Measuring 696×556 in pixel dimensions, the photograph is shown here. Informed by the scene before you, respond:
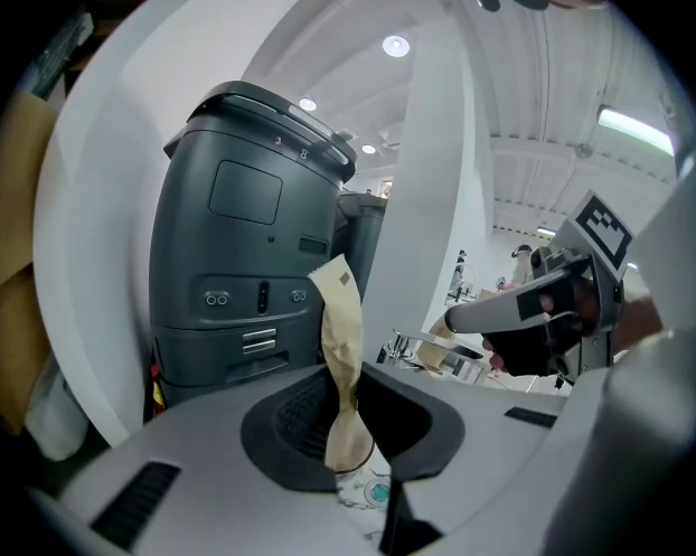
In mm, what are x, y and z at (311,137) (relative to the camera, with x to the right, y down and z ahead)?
(-94, -365, 359)

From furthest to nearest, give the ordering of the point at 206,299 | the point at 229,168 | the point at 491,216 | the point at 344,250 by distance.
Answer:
the point at 491,216 > the point at 344,250 > the point at 206,299 > the point at 229,168

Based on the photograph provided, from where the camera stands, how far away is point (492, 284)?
403.3cm

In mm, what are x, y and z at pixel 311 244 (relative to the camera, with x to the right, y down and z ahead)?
(-110, -102, 498)

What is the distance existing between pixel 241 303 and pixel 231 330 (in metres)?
0.07

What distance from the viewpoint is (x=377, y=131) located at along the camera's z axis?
411.6 centimetres

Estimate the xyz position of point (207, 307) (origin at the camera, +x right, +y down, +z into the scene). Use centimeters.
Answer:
(-32.1, 6.5, 31.9)

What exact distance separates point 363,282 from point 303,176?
57.8cm

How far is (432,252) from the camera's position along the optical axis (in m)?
0.45

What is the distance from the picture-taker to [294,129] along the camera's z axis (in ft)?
1.07

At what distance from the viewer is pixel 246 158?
11.71 inches

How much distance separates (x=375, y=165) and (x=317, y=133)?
6.38 metres

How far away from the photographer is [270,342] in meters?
0.46

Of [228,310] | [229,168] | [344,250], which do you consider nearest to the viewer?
[229,168]

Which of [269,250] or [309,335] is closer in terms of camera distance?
[269,250]

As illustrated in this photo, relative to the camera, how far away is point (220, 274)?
1.079 ft

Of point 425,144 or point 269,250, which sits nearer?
point 269,250

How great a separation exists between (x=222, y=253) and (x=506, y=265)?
19.748ft

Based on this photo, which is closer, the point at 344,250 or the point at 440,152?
the point at 440,152

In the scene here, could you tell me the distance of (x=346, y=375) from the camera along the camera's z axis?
91 millimetres

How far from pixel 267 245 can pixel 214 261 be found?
0.13 m

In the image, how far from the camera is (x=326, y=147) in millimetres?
398

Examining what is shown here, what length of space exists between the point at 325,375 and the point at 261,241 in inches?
14.91
